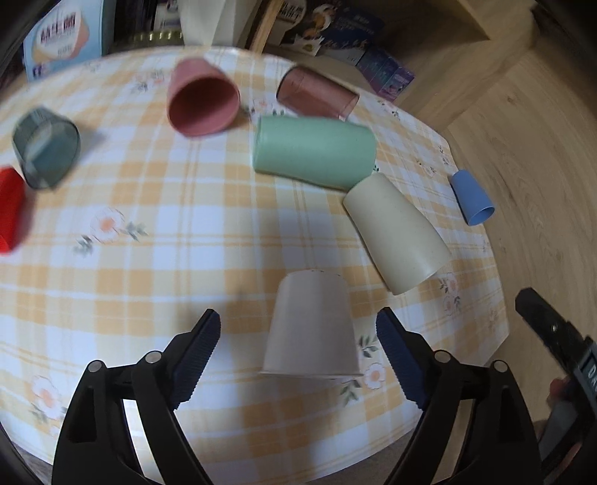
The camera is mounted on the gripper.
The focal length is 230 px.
- Range to the checked tablecloth at (209, 239) (cm)?
- 17.2 centimeters, roughly.
- distance camera the pale grey cup at (312, 325)
Report lengths in cm.
- It's roughly 12.2 centimeters from the lens.
- How far do you reckon pixel (277, 70) is from pixel (458, 107) (cm)?
- Roughly 48.9 centimeters.
- Calculate the distance from the pale grey cup at (312, 325) to the green cup at (313, 151). Report lengths in cm.
- About 13.9 centimeters apart.
- Can you tell how far the cream cup at (396, 231) is from the camera (cm)?
- Depth: 18.4 centimeters.
- Determine the distance from the cream cup at (396, 231) to the blue cup at (472, 198). Report lengths in cm.
- Looks like 31.6 centimeters.
- Judging by depth only, is pixel (148, 223) nearer to the viewer than the green cup at (313, 151)?
- Yep
